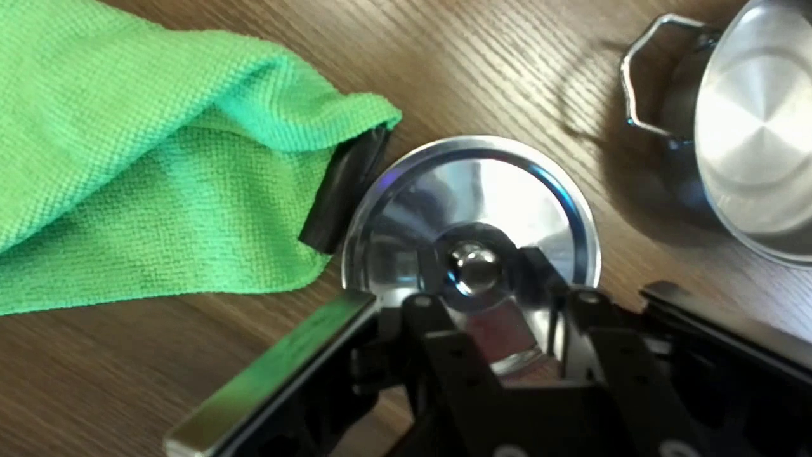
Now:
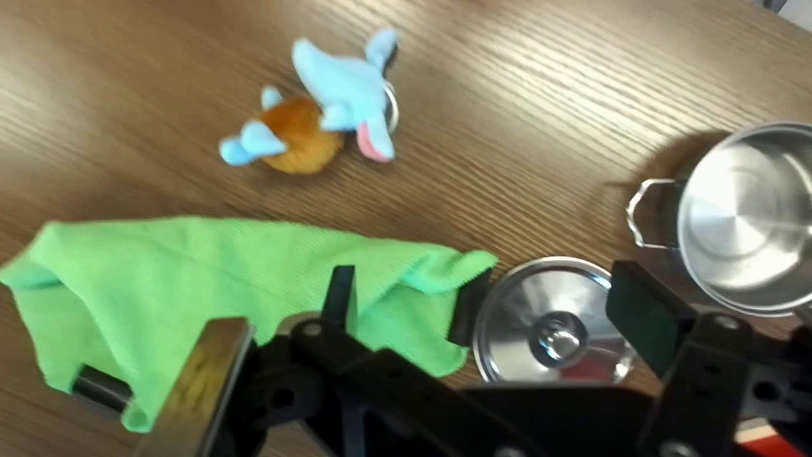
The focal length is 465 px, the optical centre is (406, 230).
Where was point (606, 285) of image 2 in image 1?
[563, 198]
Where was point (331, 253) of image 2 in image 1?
[108, 41]
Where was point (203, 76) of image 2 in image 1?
out of view
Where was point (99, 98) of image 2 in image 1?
out of view
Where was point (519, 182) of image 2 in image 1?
[459, 1]
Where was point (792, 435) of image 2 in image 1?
on the gripper
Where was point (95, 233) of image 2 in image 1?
out of view
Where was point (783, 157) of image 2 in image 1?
out of view
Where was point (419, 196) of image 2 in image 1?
out of view
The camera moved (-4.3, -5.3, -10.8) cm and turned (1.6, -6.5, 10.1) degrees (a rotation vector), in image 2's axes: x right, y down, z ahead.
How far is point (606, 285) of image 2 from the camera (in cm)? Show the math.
Match in image 1: (563, 198)
Lens distortion: small
Corrected for the turn = (563, 198) rotated by (-1.6, 6.5, -10.1) degrees = (616, 177)
Shift in y = 177 - 285 = -108 px
Pixels from centre = 177 - 230 = -53 px
Depth = (focal length * move down - pixels from centre * move ahead) / shift = (465 * (-5.3) - (-53) * (-10.8)) / (-108) = (-2464.5 - 572.4) / (-108) = -3036.9 / (-108) = 28.1 cm
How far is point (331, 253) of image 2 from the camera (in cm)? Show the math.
Match in image 1: (108, 41)
Lens distortion: small
Corrected for the turn = (108, 41) rotated by (-1.6, 6.5, -10.1) degrees = (155, 114)
Shift in x = 155 - 331 = -176 px
Pixels from centre = 155 - 406 = -251 px
Depth = (focal length * move right - pixels from centre * move ahead) / shift = (465 * (-4.3) - (-251) * (-10.8)) / (-176) = (-1999.5 - 2710.8) / (-176) = -4710.3 / (-176) = 26.8 cm
